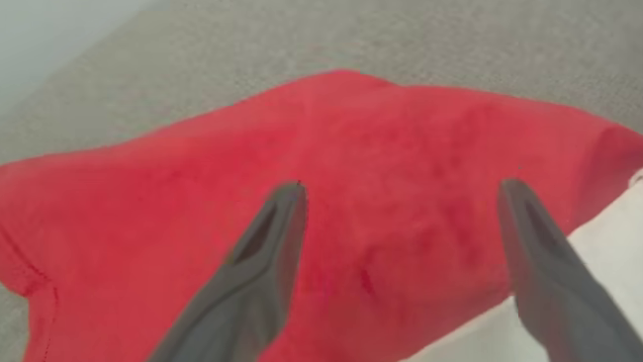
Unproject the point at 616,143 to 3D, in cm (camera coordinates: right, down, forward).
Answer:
(13.5, -1.7, 20.0)

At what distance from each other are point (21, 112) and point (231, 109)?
0.567 ft

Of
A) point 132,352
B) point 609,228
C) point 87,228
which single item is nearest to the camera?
point 609,228

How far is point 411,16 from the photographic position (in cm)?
30.4

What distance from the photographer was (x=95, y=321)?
242mm

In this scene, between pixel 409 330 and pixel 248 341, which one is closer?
pixel 248 341

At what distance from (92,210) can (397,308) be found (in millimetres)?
157

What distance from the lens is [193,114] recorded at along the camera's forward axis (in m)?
0.30

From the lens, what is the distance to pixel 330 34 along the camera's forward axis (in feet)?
1.02

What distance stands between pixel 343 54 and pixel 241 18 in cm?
8.9

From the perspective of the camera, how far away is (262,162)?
249 millimetres

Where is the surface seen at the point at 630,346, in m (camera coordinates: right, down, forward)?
(0.042, 0.023, 0.060)

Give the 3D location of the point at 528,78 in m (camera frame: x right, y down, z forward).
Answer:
(0.117, -0.059, 0.257)

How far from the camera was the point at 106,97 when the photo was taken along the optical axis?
0.34m

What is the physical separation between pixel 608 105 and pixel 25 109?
0.37m

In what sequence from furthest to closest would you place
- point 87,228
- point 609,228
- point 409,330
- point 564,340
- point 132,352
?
point 87,228 → point 132,352 → point 409,330 → point 609,228 → point 564,340

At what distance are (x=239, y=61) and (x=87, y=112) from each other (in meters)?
0.10

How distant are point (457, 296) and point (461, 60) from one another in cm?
14.7

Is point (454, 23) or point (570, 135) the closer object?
point (570, 135)

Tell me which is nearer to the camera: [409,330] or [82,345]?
[409,330]

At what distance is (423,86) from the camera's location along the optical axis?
245mm

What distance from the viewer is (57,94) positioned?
0.36m

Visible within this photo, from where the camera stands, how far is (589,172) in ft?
0.65
